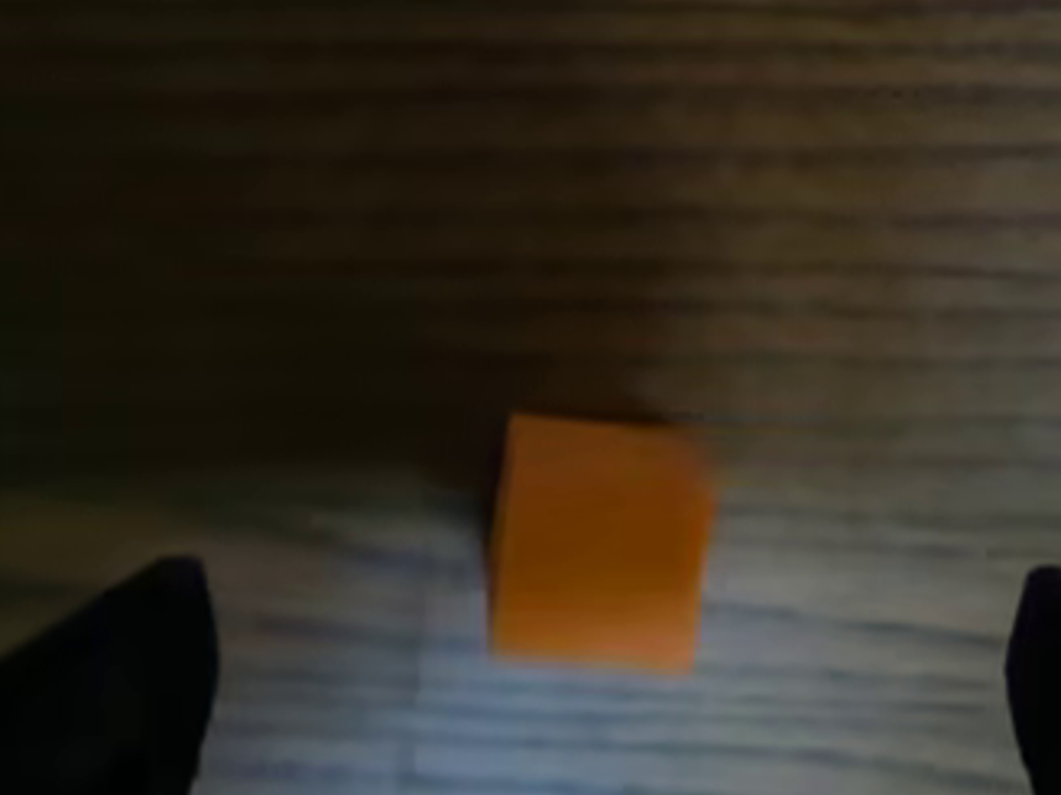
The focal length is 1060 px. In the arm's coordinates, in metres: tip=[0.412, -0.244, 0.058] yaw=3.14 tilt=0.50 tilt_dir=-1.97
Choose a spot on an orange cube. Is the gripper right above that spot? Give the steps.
Orange cube: at (598, 540)
Where the gripper would land: (559, 523)
Offset right in the picture ≈ 0.005 m
Offset up in the picture ≈ -0.003 m
Picture right, in the arm's axes = (cos(yaw), sin(yaw)) = (cos(3.14), sin(3.14)) = (-1.000, 0.002)
Picture up, in the arm's axes = (-sin(yaw), cos(yaw)) = (-0.002, -1.000)
Move = offset right × picture right + offset up × picture up = 0.005 × (-1.000, 0.002) + (-0.003) × (-0.002, -1.000) = (-0.005, 0.003) m
Goal = tip + move = (0.412, -0.244) + (-0.005, 0.003) = (0.407, -0.241) m
Length of the move = √((-0.005)² + 0.003²) = 0.006 m
Lined up (within 0.02 m)? 0.006 < 0.02, so yes
